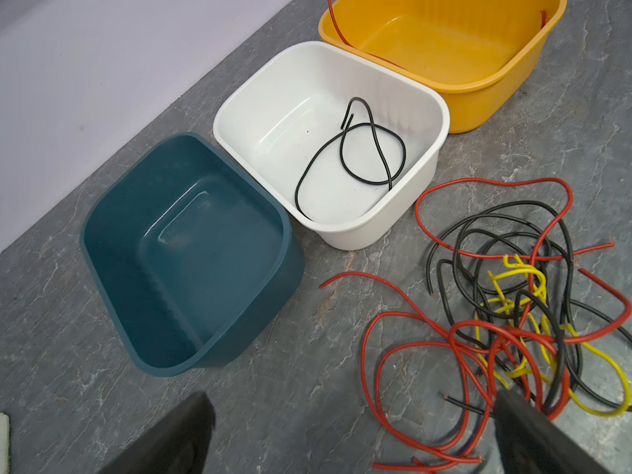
Prompt: If a curtain were drawn across the photo starting from the right edge, would the orange bin seen at (465, 46) be hidden before the centre is?
A. yes
B. no
Response: A

Prompt: To slide the teal bin seen at (191, 251) toward the centre of the photo, which side of it should I push, right or left?
A. left
B. right
Response: A

